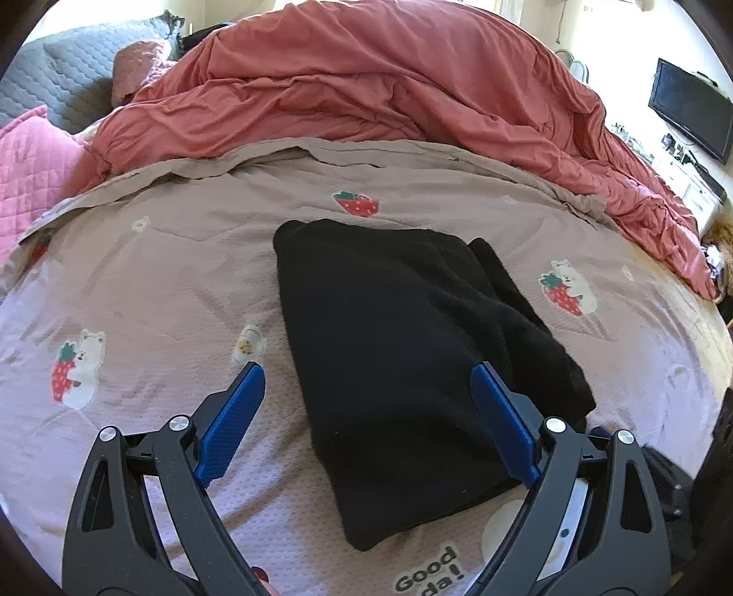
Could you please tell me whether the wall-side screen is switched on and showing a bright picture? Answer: No, it looks dark.
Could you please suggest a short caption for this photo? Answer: Gripper above a folded black cloth
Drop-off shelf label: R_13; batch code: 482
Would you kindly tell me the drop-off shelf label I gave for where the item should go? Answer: The drop-off shelf label you gave is R_13.
What's the camera's distance to the mauve bedspread @ (161, 284)? In centimeters, please. Round it. Return JSON. Answer: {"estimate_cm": 24}
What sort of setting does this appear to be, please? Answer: A bedroom
